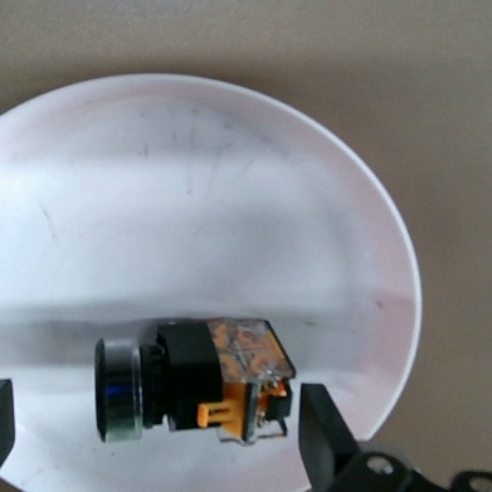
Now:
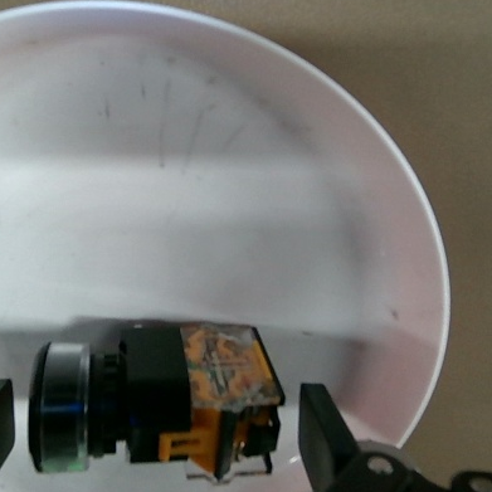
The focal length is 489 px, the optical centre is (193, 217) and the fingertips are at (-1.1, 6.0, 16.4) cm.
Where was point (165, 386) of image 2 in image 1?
[200, 367]
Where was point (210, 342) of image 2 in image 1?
[232, 333]
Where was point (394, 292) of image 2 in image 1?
[377, 287]
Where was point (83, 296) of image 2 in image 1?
[126, 299]
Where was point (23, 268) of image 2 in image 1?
[76, 278]
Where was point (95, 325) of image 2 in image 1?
[136, 323]
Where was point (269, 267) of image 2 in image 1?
[276, 268]
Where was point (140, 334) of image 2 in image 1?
[175, 329]
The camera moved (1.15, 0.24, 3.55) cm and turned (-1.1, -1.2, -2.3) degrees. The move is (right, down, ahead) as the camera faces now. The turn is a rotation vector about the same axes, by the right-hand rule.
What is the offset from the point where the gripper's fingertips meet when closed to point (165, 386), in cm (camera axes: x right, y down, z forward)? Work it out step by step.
Same point in image 1: (200, 367)
Lens distortion: small
Corrected for the turn = (200, 367) rotated by (1.1, 1.2, 2.3) degrees = (204, 357)
Parallax in x = 204 - 165 = 39 px
Pixels from centre = 204 - 193 = 11 px
Depth = (focal length * move right - pixels from centre * move ahead) / parallax = (489 * 1.15 - 11 * 3.55) / 39 = (562.35 - 39.05) / 39 = 523.3 / 39 = 13.4 cm
Right of the camera = (x - centre x) * depth / focal length = (165 - 193) * 13.4 / 489 = -0.8 cm
Down from the camera = (y - centre y) * depth / focal length = (386 - 217) * 13.4 / 489 = 4.6 cm
Offset = (right, down, depth) - fingertips = (-0.8, 4.6, 13.4) - (-1.1, 6.0, 16.4) = (0.3, -1.4, -3.0) cm
Is that point where the fingertips would close? maybe
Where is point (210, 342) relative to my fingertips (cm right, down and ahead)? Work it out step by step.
Same point in image 1: (232, 333)
Lens distortion: small
Corrected for the turn = (232, 333) rotated by (1.1, 1.2, 2.3) degrees = (238, 325)
Parallax in x = 238 - 210 = 28 px
Pixels from centre = 238 - 193 = 45 px
Depth = (focal length * move right - pixels from centre * move ahead) / parallax = (489 * 1.15 - 45 * 3.55) / 28 = (562.35 - 159.75) / 28 = 402.6 / 28 = 14.4 cm
Right of the camera = (x - centre x) * depth / focal length = (210 - 193) * 14.4 / 489 = 0.5 cm
Down from the camera = (y - centre y) * depth / focal length = (342 - 217) * 14.4 / 489 = 3.7 cm
Offset = (right, down, depth) - fingertips = (0.5, 3.7, 14.4) - (-1.1, 6.0, 16.4) = (1.6, -2.3, -2.0) cm
Is that point where the fingertips would close? no
